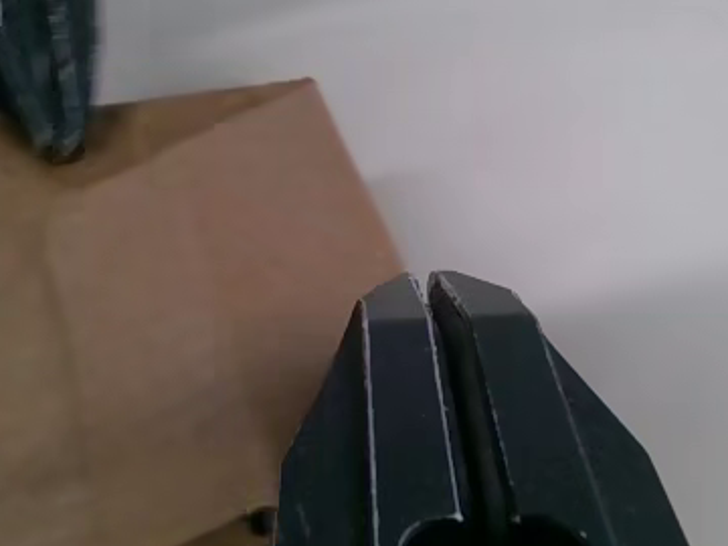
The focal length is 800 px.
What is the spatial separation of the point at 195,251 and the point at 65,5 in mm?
45

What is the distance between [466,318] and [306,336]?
0.113 ft

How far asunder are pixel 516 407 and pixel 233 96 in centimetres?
9.4

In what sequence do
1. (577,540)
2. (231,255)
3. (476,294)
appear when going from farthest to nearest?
(231,255) > (476,294) > (577,540)

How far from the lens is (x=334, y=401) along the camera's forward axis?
0.226 ft

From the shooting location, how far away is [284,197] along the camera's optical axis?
125mm

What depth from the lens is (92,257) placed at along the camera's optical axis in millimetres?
116

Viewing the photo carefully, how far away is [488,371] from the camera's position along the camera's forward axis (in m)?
0.070

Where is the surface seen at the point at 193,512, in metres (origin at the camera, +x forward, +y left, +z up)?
(0.090, 0.020, -0.028)

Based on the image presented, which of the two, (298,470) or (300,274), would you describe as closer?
(298,470)

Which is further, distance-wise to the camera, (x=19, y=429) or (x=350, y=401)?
(x=19, y=429)

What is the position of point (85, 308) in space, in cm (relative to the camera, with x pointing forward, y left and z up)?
(10.9, 3.9, -0.5)

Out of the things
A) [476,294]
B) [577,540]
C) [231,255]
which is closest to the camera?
[577,540]

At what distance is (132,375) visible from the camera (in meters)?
0.102

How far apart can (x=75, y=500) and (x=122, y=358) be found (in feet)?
0.066

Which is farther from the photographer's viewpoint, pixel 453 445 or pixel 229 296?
pixel 229 296

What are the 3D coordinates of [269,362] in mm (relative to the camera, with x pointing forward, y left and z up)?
(103, 12, -12)

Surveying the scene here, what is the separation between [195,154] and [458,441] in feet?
0.267

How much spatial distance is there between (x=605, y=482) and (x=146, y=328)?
2.63 inches

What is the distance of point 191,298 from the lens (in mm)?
110

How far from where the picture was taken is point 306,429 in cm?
6.8

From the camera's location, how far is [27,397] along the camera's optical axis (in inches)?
3.93

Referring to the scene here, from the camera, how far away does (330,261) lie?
0.116 metres
